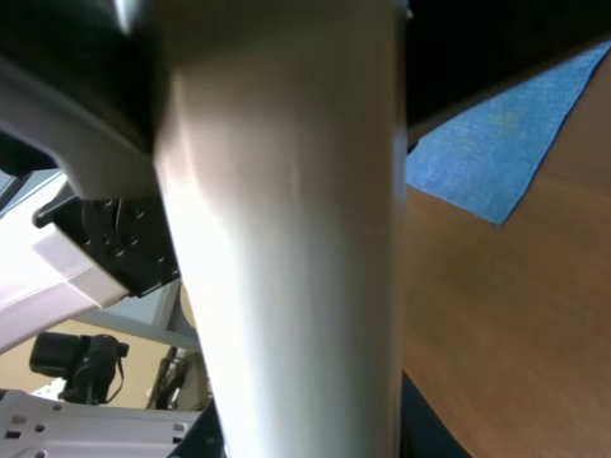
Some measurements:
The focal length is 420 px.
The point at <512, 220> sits 42 cm from the camera.
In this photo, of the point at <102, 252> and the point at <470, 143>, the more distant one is the point at <470, 143>.
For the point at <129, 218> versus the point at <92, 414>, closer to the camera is the point at <129, 218>.
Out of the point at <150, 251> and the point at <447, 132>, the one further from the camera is the point at <447, 132>.
